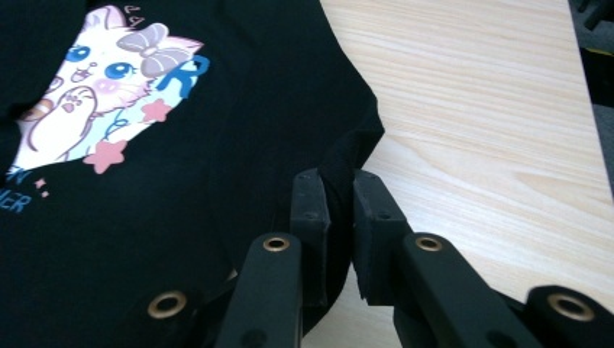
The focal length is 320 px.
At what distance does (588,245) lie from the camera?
18.1cm

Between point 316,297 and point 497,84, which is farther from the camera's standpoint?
point 497,84

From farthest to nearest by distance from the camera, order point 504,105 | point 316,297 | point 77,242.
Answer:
1. point 504,105
2. point 77,242
3. point 316,297

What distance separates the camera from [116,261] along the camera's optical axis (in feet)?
0.562

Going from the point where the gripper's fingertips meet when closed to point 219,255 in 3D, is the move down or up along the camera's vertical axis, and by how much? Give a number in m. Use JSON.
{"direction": "down", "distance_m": 0.039}

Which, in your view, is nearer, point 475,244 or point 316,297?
point 316,297

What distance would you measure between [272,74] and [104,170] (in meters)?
0.135

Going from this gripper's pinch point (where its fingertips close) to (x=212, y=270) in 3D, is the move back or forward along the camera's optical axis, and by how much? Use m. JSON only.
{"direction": "forward", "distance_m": 0.057}

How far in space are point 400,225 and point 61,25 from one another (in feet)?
1.192

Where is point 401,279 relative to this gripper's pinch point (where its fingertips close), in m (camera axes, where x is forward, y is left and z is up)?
(-0.040, -0.013, -0.018)

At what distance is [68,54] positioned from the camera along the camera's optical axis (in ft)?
0.883

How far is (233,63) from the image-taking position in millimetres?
263

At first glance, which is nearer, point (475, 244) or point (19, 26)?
point (475, 244)

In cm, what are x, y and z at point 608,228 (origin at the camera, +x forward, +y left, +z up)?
(18.7, -18.1, -3.3)

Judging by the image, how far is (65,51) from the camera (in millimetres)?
271

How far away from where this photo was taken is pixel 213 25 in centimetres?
29.5

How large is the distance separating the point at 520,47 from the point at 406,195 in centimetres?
20.7

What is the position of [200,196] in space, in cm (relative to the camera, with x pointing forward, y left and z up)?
(19.5, 6.6, -1.4)

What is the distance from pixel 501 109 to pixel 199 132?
0.229 metres

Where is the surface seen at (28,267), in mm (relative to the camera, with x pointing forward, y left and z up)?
(167, 149, -50)

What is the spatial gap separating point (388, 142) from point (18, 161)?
249 millimetres

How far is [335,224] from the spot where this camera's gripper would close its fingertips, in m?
0.020

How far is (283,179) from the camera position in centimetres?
19.4

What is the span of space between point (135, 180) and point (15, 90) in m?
0.141

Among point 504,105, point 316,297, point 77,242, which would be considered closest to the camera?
point 316,297

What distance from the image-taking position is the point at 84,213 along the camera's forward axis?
187mm

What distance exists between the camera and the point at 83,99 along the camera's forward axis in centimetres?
23.9
